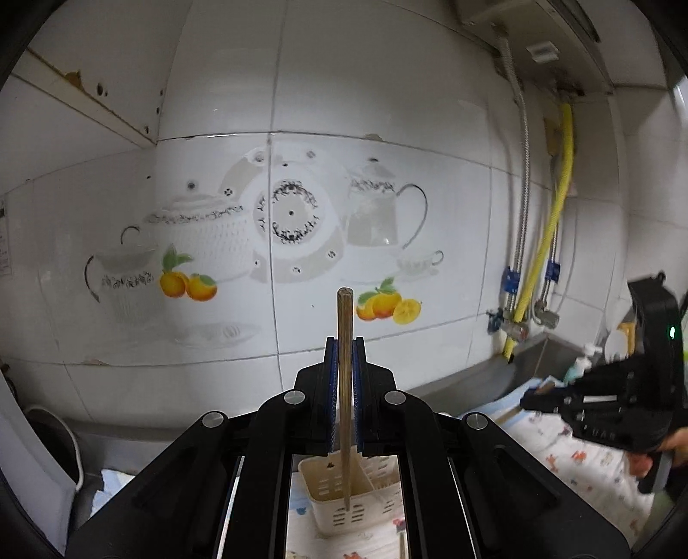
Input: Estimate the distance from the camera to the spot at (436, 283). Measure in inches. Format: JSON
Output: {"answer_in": 14.3}
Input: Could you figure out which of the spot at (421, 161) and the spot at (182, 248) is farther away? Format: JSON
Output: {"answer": "spot at (421, 161)"}
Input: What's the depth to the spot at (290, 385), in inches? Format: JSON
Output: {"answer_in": 12.5}
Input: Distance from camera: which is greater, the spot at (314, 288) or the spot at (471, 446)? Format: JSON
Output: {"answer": "spot at (314, 288)"}
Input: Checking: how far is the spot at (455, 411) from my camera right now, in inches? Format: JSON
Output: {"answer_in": 17.1}
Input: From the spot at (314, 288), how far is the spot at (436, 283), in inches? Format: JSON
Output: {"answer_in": 6.9}
